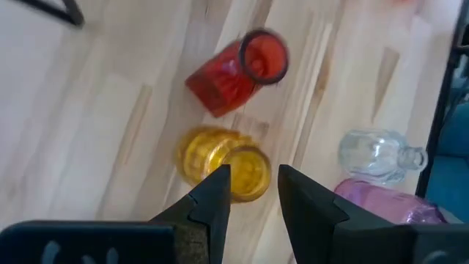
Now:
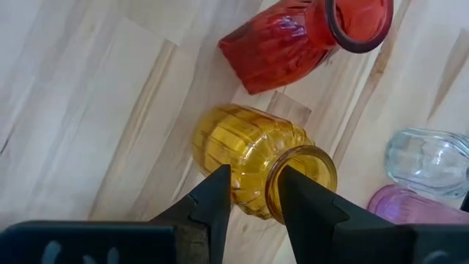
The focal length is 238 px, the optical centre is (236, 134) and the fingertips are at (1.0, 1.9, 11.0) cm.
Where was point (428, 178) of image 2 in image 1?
[371, 169]
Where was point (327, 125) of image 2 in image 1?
[285, 135]
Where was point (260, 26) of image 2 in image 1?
[210, 70]
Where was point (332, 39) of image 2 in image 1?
[250, 78]
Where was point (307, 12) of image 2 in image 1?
[237, 60]
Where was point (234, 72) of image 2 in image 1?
[200, 102]
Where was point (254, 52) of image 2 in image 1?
[210, 87]
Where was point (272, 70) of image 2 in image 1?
[225, 99]
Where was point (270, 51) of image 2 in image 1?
[220, 86]
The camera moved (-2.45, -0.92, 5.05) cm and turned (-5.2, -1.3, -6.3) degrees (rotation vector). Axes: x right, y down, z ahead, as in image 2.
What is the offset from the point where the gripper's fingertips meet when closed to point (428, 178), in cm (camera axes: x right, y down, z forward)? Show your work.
Same point in image 1: (371, 169)
Lens distortion: small
With the camera's turn undone = (371, 169) rotated by (5.2, 1.3, 6.3) degrees = (373, 162)
Shift in x = 373 - 428 = -55 px
Pixels from centre = 373 - 236 = 137 px
Depth = (focal length * move right - pixels from centre * move ahead) / shift = (238 * (-2.45) - 137 * 5.05) / (-55) = (-583.1 - 691.85) / (-55) = -1274.95 / (-55) = 23.2 cm
Right of the camera ~ 19.0 cm
Down from the camera ~ 4.4 cm
Offset = (right, down, depth) - fingertips = (19.0, 4.4, 23.2) - (1.0, 1.9, 11.0) = (18.0, 2.5, 12.2) cm
If I closed now, would that point be between the fingertips? no
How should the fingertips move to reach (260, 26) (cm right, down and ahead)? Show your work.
Same point in image 1: (210, 70)
Lens distortion: small
With the camera's turn undone = (210, 70) rotated by (5.2, 1.3, 6.3) degrees = (223, 44)
Shift in x = 223 - 260 = -37 px
Pixels from centre = 223 - 236 = -13 px
Depth = (focal length * move right - pixels from centre * move ahead) / shift = (238 * (-2.45) - (-13) * 5.05) / (-37) = (-583.1 - (-65.65)) / (-37) = -517.45 / (-37) = 14.0 cm
Right of the camera = (x - centre x) * depth / focal length = (260 - 236) * 14.0 / 238 = 1.4 cm
Down from the camera = (y - centre y) * depth / focal length = (26 - 134) * 14.0 / 238 = -6.4 cm
Offset = (right, down, depth) - fingertips = (1.4, -6.4, 14.0) - (1.0, 1.9, 11.0) = (0.4, -8.3, 3.0) cm
If I closed now, would that point be between the fingertips? no
